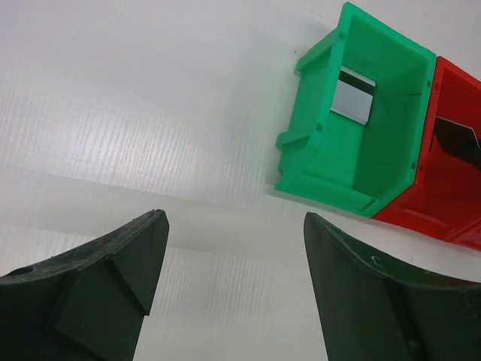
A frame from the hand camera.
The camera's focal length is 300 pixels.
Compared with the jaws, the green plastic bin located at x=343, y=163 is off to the right.
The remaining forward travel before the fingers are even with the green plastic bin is 6 inches.
